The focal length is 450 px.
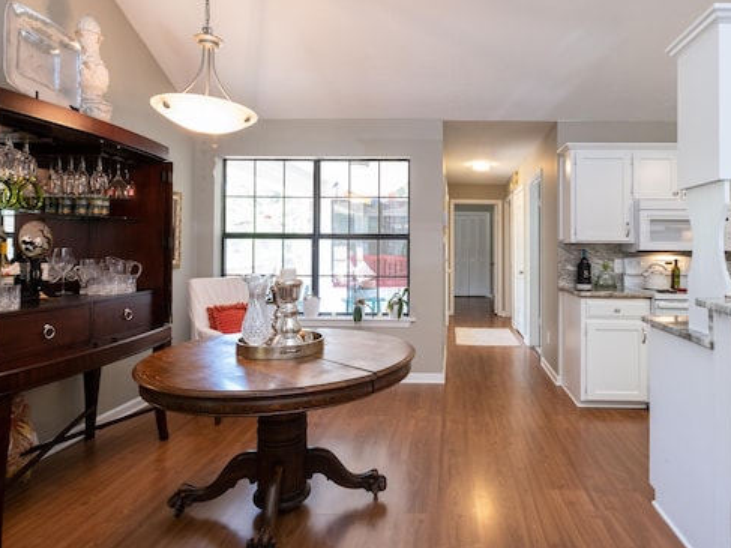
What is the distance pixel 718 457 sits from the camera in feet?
4.93

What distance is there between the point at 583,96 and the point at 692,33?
6.91 feet

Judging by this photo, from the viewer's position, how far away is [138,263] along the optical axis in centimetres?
276

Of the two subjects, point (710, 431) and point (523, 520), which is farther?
point (523, 520)

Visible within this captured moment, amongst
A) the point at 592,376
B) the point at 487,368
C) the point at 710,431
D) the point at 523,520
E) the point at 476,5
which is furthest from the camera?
the point at 487,368

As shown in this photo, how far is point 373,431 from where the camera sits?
2913 mm

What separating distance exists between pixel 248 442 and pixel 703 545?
2273 millimetres

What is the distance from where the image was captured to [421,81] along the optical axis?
11.7 feet

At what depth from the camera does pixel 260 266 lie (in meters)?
4.31

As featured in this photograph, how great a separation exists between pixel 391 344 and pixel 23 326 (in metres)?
1.50

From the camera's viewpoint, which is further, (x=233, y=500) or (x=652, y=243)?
(x=652, y=243)

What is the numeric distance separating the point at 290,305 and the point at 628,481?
193 centimetres

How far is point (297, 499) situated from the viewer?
2.00 metres

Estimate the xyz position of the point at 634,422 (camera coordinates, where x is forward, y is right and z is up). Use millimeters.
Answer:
(3109, 1896, -1046)

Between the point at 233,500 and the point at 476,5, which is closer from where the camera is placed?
the point at 233,500

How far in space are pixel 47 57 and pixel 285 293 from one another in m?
1.64

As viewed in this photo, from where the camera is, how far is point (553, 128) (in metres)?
4.15

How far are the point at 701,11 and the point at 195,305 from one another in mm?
3893

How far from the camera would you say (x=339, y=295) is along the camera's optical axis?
432 centimetres

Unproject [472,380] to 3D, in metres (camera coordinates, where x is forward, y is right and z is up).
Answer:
(4.12, 0.99, -0.98)

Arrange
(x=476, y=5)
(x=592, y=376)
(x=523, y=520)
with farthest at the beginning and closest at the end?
(x=592, y=376) > (x=476, y=5) > (x=523, y=520)

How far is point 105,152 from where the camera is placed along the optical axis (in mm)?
2451

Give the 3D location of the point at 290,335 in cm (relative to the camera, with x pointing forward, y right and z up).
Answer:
(193, -32, -26)
